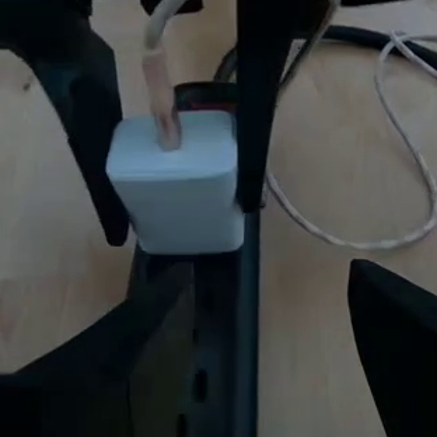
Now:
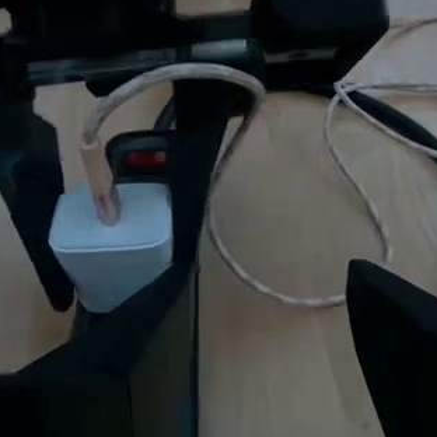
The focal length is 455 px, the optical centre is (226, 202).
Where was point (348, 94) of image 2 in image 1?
[402, 42]
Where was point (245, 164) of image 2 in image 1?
[295, 117]
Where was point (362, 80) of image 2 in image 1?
[415, 31]
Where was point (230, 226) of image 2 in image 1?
[281, 178]
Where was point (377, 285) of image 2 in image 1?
on the gripper
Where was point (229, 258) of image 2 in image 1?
[282, 209]
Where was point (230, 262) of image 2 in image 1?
[283, 214]
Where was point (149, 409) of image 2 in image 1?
on the gripper
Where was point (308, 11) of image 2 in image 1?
moved
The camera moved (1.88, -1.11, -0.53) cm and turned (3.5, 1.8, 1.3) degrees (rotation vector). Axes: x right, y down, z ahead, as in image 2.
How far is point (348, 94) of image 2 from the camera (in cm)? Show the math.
Match in image 1: (402, 42)
Lens distortion: small
Corrected for the turn = (402, 42) rotated by (-3.5, -1.8, -1.3) degrees = (379, 71)
Parallax in x = 379 − 348 = 31 px
Pixels from centre = 379 − 226 = 153 px
Depth = (focal length × move right − pixels from centre × move ahead) / parallax = (455 × 1.88 − 153 × (-0.53)) / 31 = (855.4 − (-81.09)) / 31 = 936.49 / 31 = 30.2 cm
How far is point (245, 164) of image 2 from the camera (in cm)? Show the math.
Match in image 1: (295, 117)
Lens distortion: small
Corrected for the turn = (295, 117) rotated by (-3.5, -1.8, -1.3) degrees = (278, 144)
Parallax in x = 278 − 245 = 33 px
Pixels from centre = 278 − 226 = 52 px
Depth = (focal length × move right − pixels from centre × move ahead) / parallax = (455 × 1.88 − 52 × (-0.53)) / 33 = (855.4 − (-27.56)) / 33 = 882.96 / 33 = 26.8 cm
